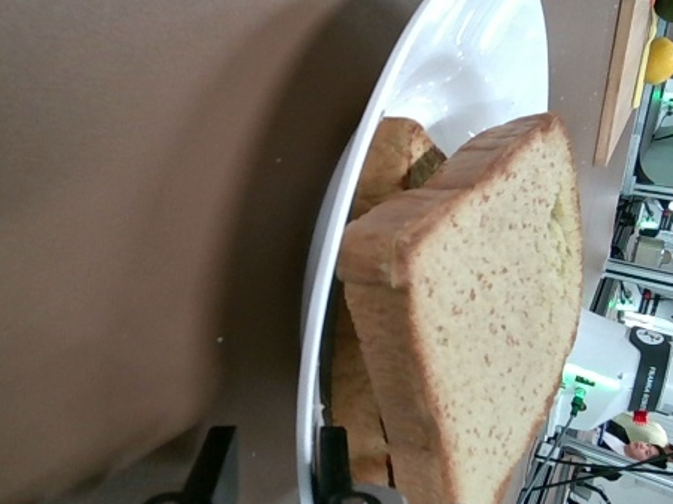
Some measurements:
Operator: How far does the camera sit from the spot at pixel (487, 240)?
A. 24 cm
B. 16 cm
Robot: B. 16 cm
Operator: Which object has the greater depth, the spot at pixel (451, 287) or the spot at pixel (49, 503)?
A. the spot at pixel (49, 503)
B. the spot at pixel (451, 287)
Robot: B. the spot at pixel (451, 287)
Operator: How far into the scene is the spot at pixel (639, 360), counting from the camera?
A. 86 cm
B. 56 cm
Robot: A. 86 cm
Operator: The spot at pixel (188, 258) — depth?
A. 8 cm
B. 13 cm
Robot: B. 13 cm
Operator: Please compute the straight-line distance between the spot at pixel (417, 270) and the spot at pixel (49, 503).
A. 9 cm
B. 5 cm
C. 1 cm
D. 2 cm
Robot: A. 9 cm
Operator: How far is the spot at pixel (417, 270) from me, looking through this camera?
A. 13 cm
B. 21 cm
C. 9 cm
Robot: A. 13 cm
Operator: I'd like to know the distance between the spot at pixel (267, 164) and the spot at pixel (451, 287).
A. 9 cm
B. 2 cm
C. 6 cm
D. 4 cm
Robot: C. 6 cm
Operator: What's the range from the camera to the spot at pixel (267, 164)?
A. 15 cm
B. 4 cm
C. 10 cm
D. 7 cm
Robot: A. 15 cm
